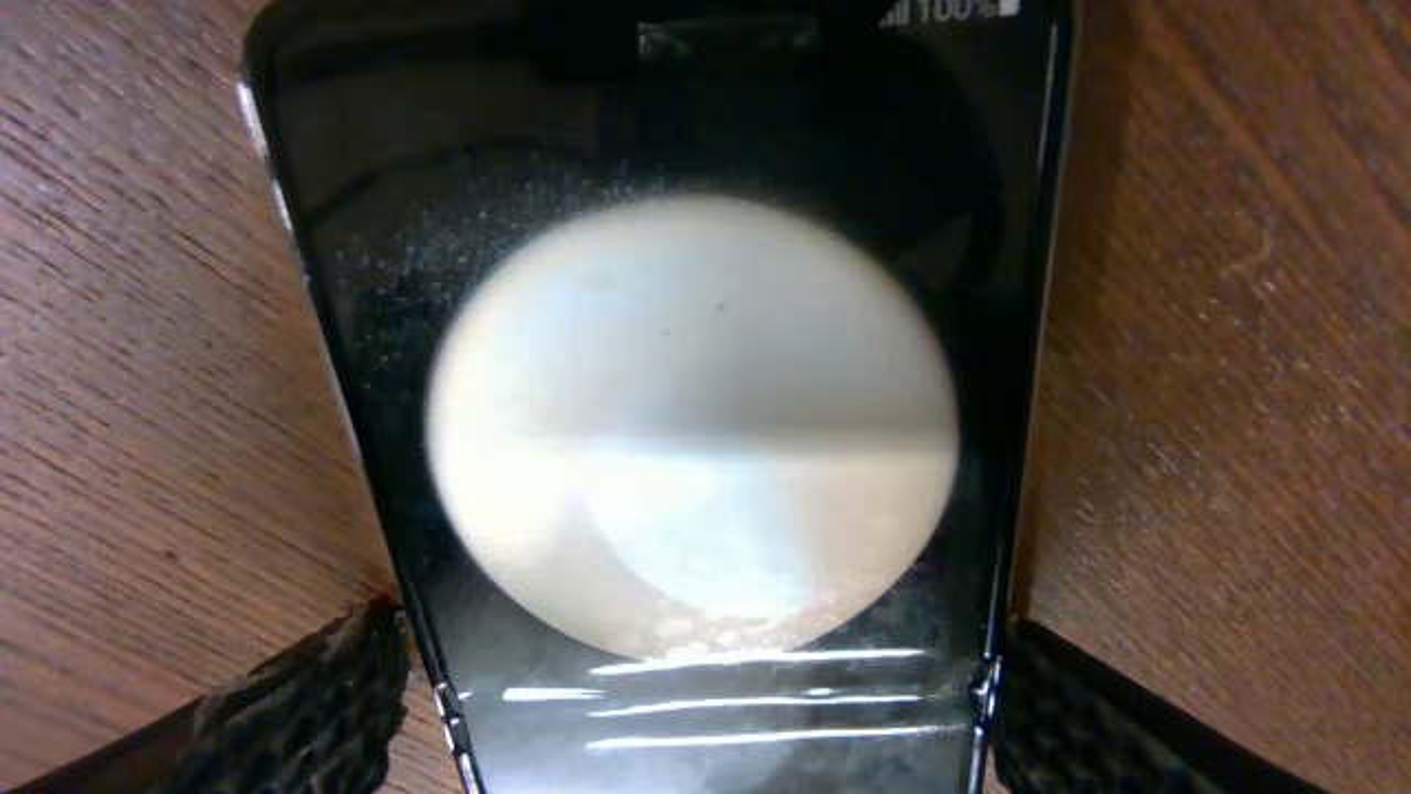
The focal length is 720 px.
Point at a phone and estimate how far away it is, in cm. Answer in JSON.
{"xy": [464, 120], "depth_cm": 6.5}
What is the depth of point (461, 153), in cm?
6.6
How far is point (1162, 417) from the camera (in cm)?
8.1
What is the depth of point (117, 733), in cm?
10.4
